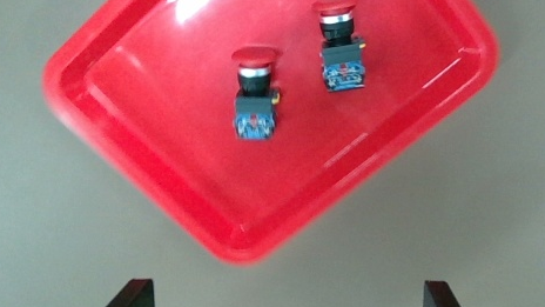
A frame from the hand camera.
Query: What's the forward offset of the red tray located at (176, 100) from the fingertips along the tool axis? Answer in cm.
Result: Roughly 26.2 cm.
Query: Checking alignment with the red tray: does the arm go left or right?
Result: Left.
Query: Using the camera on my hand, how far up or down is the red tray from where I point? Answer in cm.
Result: Up by 5.6 cm.
